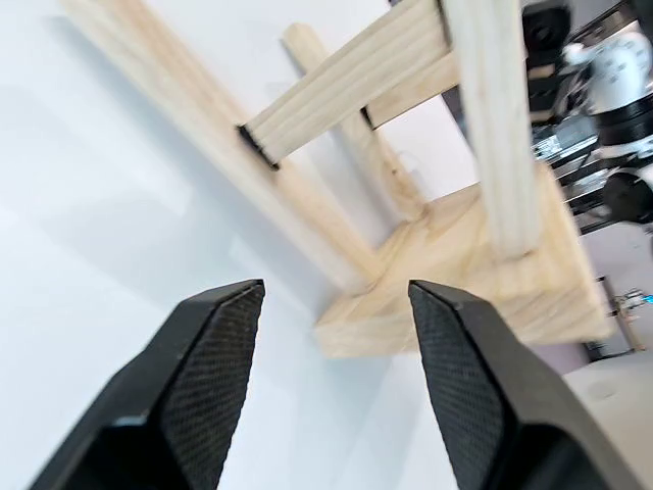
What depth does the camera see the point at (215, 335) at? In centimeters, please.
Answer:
Maybe 6.7 cm.
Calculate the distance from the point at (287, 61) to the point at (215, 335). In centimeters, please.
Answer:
It's about 28.7 cm.
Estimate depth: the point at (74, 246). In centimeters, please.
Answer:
That's 12.1 cm.
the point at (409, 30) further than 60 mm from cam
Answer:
Yes.
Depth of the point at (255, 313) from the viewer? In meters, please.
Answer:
That's 0.095 m.
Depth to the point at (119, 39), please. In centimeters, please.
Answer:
The camera is 14.1 cm from the point at (119, 39).
